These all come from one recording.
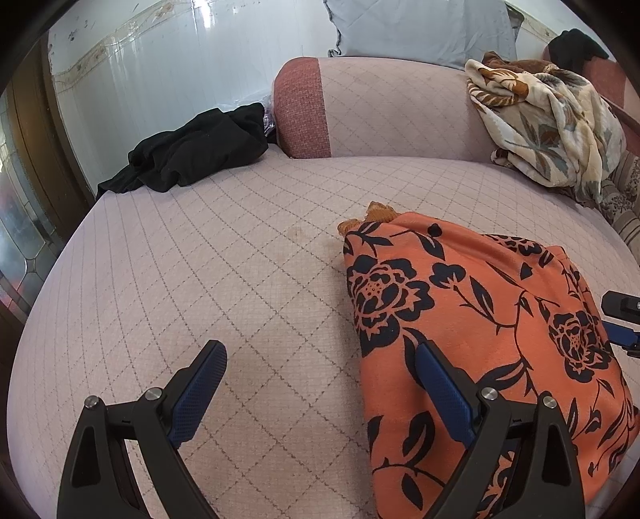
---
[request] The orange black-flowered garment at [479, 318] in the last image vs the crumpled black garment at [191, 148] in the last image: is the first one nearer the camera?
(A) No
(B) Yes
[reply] (B)
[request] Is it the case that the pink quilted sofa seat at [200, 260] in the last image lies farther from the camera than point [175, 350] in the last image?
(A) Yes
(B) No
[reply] (A)
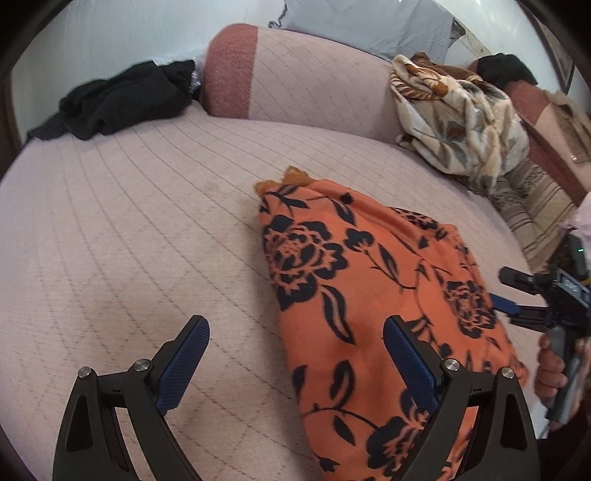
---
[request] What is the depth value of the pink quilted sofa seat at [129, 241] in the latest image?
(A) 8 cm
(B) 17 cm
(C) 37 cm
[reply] (B)
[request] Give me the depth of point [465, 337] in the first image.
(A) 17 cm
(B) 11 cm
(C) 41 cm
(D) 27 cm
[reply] (B)
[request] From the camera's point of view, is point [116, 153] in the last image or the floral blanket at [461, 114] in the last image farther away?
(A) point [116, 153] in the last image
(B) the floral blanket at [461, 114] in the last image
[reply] (B)
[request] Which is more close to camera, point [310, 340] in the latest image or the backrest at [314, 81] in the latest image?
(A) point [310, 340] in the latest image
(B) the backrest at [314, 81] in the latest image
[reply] (A)
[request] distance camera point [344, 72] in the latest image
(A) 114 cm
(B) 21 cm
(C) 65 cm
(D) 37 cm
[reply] (D)
